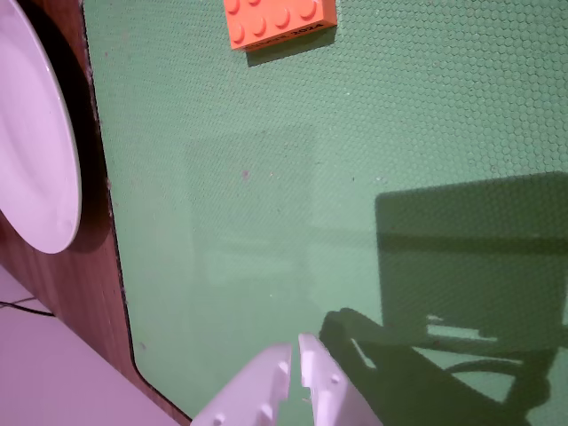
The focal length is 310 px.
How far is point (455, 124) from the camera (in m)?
0.08
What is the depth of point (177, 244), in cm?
17.7
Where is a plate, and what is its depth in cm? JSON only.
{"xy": [40, 177], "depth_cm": 25.0}
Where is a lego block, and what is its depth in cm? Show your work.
Position in the image: (259, 24)
Endpoints: (227, 25), (335, 25)
Size in the image = 335 - 227 = 108 px
True size ≈ 3.5 cm
Depth = focal length × true size / size in the image = 310 × 3.5 / 108 = 10.0 cm
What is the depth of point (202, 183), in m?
0.15
